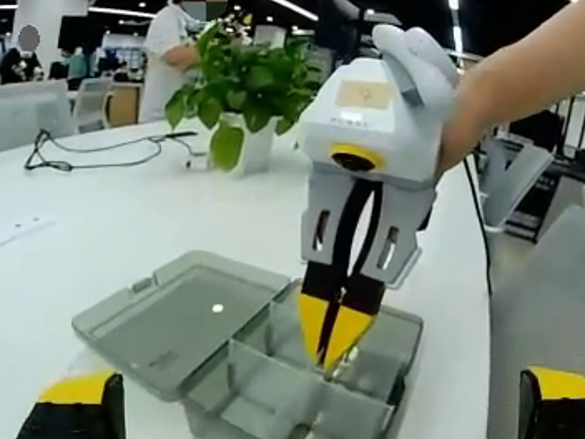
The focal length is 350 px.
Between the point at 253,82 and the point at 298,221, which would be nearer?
the point at 298,221

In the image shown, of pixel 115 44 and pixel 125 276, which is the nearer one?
pixel 125 276

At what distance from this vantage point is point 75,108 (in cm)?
227.6

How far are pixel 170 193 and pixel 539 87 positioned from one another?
0.557 meters

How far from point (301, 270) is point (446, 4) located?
17.528 feet

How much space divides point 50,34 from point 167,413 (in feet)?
18.854

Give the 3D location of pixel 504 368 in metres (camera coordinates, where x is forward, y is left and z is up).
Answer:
(0.268, -0.200, -0.143)

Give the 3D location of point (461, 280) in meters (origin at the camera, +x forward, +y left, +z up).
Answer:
(0.421, -0.222, -0.081)

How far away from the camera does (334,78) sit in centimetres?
16.4

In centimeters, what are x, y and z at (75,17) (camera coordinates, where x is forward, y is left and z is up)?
(267.0, 229.6, 207.7)

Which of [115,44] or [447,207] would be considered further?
[115,44]

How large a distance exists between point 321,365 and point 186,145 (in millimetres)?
855

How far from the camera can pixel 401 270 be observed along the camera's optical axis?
199 mm

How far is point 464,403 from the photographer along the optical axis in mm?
231

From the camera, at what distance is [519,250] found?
7.637 ft

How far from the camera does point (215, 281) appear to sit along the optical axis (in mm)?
325

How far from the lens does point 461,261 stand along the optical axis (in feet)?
1.541

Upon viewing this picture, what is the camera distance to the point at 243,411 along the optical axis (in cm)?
21.6

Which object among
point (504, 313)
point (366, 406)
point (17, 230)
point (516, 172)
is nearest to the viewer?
point (366, 406)

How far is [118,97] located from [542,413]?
15.636 ft

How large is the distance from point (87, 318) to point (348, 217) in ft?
0.706

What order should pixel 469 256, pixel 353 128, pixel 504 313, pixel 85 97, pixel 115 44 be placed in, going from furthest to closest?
pixel 115 44 > pixel 85 97 > pixel 469 256 > pixel 504 313 > pixel 353 128

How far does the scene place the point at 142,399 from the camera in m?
0.210
